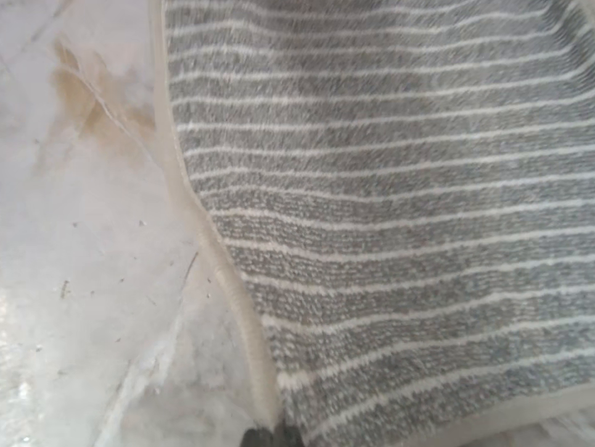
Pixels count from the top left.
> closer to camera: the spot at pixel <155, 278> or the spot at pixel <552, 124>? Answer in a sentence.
Between the spot at pixel <155, 278> and the spot at pixel <552, 124>, the one more in the foreground is the spot at pixel <155, 278>.
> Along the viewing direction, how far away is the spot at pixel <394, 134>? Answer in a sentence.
From where the picture was taken, the spot at pixel <394, 134> is about 184 millimetres away.
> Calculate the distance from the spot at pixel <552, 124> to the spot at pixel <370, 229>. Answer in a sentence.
The estimated distance from the spot at pixel <370, 229> to the spot at pixel <552, 124> is 112 millimetres.
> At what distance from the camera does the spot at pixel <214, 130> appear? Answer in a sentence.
Along the camera's viewing axis, the spot at pixel <214, 130> is 168 millimetres out.
